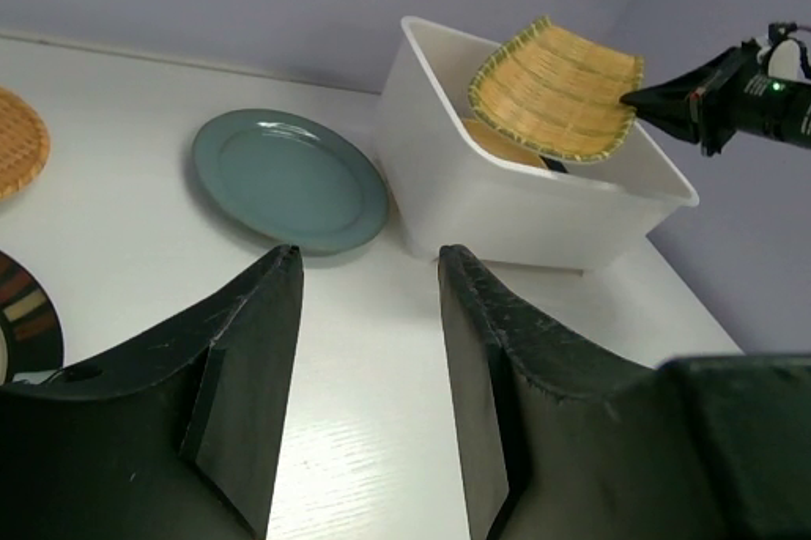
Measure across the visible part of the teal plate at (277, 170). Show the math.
True span ≈ 21.9 cm
Edge pixels: (195, 138), (386, 220)
Apparent span = √((386 - 195)² + (220 - 138)²) = 208 px
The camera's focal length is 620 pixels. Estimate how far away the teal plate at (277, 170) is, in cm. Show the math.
Distance = focal length × true span / apparent span = 620 × 21.9 / 208 = 65.3 cm
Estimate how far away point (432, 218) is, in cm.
63.2
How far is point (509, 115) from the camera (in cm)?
63.1
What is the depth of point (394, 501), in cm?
45.6
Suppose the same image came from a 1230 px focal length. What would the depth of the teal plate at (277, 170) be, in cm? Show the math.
Distance = focal length × true span / apparent span = 1230 × 21.9 / 208 = 129.5 cm
